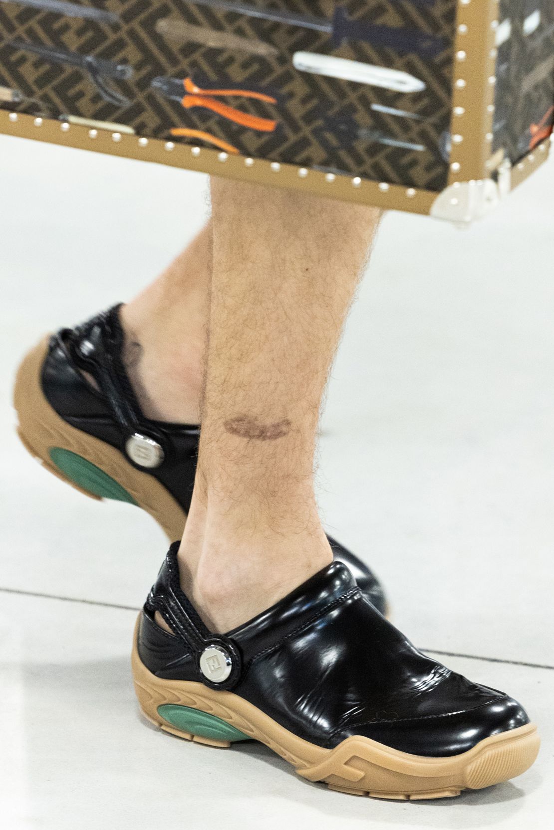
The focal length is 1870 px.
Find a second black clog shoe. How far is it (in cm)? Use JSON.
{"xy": [325, 692], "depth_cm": 126.8}
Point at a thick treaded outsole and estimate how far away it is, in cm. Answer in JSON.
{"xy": [351, 753], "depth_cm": 123.6}
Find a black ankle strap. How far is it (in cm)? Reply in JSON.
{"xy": [118, 388], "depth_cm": 146.6}
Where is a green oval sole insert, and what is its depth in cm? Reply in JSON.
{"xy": [199, 723], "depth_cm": 131.3}
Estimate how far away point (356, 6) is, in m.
1.093
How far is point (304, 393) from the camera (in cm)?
128.6
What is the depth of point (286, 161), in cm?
113.2
